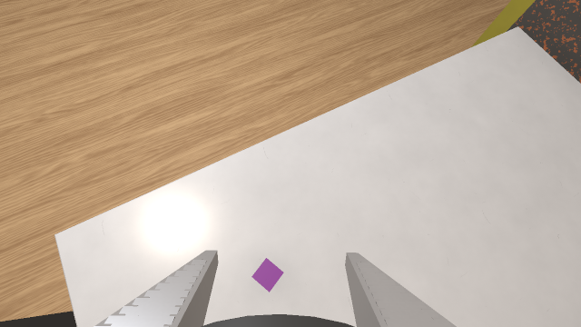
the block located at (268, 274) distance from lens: 13.3 inches
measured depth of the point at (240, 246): 14.7 inches
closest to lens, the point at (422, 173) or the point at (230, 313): the point at (230, 313)
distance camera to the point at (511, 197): 16.8 inches
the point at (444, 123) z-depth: 18.5 inches
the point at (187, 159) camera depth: 42.8 inches
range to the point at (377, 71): 51.9 inches
